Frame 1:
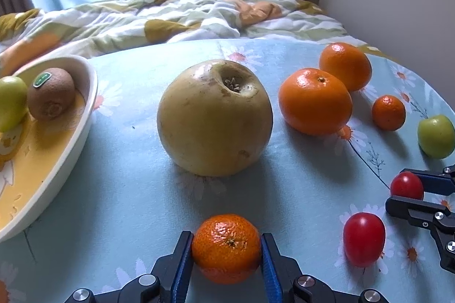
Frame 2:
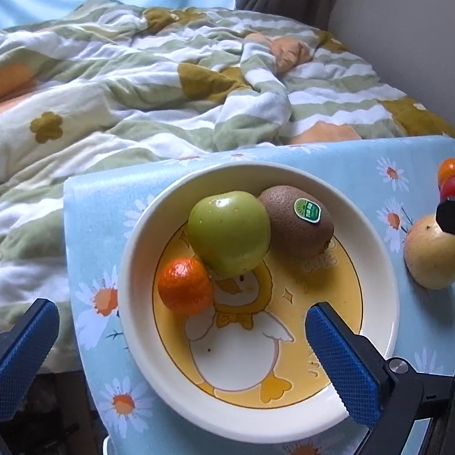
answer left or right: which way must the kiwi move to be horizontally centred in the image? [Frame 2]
left
